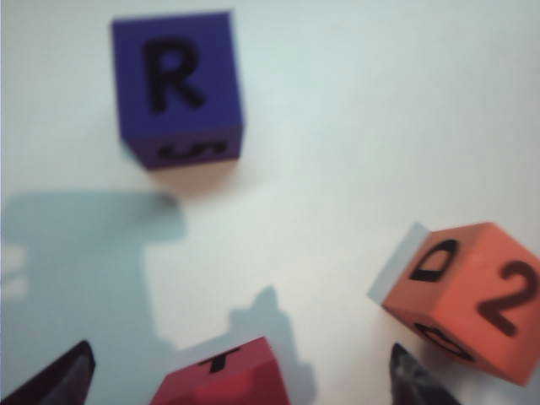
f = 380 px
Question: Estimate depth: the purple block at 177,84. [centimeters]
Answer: about 15.5 centimeters

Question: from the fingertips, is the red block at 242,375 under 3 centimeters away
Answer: no

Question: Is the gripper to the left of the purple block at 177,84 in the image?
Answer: no

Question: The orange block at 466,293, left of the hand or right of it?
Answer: right

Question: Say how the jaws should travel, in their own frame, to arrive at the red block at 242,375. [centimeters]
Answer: left 0.4 centimeters, then down 4.7 centimeters, then forward 3.0 centimeters

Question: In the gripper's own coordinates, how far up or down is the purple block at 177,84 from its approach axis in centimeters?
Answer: up 4.6 centimeters

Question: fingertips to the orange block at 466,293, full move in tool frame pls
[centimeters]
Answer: right 8.7 centimeters, then down 3.1 centimeters, then forward 5.8 centimeters

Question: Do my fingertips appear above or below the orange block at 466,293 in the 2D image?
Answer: below

